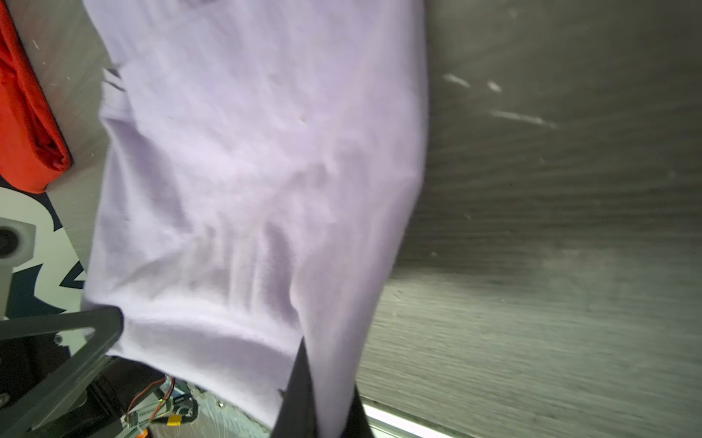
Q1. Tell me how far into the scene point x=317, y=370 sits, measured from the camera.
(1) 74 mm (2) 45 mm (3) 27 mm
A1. 1

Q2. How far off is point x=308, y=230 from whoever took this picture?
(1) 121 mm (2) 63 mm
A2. 1

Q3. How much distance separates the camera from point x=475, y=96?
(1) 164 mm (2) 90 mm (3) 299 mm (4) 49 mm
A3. 2

